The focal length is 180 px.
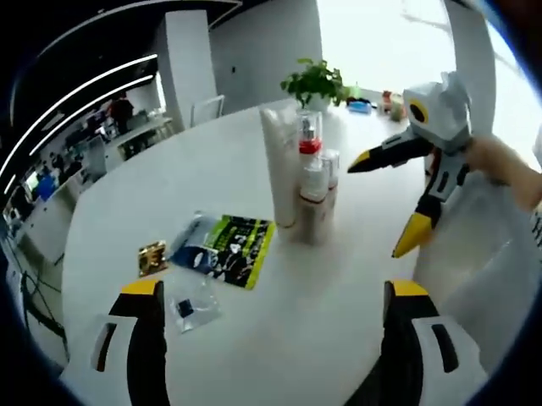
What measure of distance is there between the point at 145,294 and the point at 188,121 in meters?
2.95

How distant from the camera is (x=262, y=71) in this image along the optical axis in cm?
238.9

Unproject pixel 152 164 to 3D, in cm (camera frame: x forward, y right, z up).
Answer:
(58.7, -49.4, 15.2)

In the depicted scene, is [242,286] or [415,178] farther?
[415,178]

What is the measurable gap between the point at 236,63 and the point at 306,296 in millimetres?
3573

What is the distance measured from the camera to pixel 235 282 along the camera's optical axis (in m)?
0.21

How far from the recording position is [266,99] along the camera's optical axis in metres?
2.69

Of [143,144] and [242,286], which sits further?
[143,144]

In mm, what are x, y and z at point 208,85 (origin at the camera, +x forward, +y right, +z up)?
(2361, -1093, 1923)

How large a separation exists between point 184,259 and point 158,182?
1.092ft

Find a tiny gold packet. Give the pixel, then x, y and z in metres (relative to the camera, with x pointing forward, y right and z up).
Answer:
(152, 257), at (0.245, -0.209, -0.095)

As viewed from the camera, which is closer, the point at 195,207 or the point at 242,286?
the point at 242,286

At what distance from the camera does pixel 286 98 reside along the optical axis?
2.48 metres

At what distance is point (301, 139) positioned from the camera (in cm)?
21.0

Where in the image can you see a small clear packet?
[193,306]

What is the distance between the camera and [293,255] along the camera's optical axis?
0.24 meters

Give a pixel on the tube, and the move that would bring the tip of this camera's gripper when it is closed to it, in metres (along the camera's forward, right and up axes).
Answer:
(278,165), offset (0.055, 0.006, 0.088)

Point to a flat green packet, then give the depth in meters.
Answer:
(222, 251), 0.251 meters

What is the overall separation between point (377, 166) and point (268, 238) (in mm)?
196

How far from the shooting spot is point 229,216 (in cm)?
31.2

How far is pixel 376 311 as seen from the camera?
159mm
